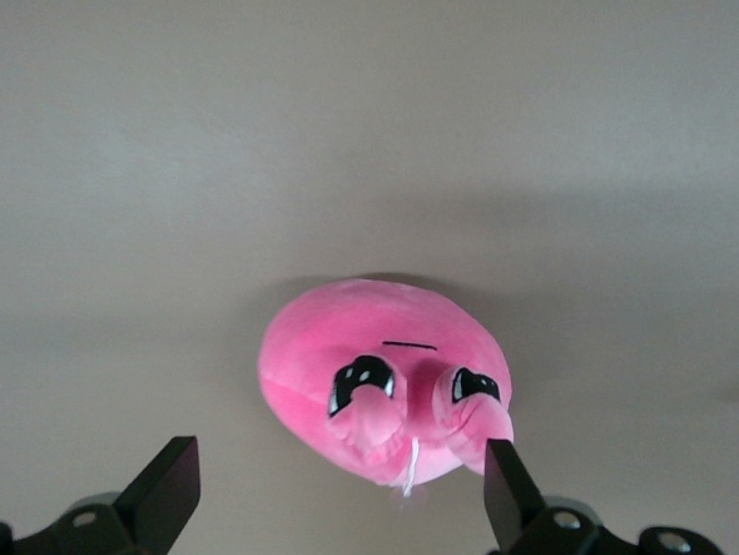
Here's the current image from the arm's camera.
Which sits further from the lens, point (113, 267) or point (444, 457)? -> point (113, 267)
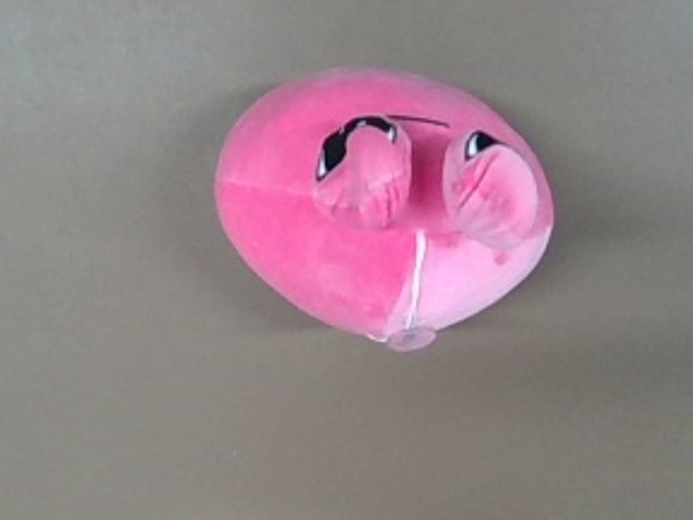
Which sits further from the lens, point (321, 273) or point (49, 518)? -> point (49, 518)
